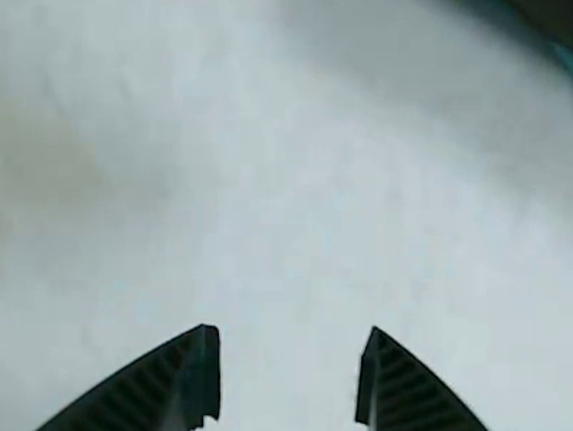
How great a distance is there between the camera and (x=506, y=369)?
20.6 centimetres

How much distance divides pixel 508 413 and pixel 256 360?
3.28 inches

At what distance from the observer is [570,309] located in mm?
211

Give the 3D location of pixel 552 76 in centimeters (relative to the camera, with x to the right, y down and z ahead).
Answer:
(8.4, -4.4, 21.3)

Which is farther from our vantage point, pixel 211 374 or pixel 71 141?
pixel 71 141

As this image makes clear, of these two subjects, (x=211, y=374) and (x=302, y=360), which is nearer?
(x=211, y=374)

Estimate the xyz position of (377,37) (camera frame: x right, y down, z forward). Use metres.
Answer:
(0.028, -0.054, 0.202)

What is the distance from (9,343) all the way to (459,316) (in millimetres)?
136

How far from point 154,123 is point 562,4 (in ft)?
0.36

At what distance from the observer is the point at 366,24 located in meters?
0.20

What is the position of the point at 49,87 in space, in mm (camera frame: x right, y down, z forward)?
(-67, -36, 182)

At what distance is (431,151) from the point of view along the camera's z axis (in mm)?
204

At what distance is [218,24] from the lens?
0.631 ft

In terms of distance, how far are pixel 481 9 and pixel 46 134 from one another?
0.14 meters

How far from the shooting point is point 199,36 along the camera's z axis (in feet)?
0.63

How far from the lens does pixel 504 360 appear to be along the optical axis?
0.675 ft

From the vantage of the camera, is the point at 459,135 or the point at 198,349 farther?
the point at 459,135

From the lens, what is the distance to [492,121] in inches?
8.19

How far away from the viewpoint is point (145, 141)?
18.7 cm

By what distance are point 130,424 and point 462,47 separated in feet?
0.52
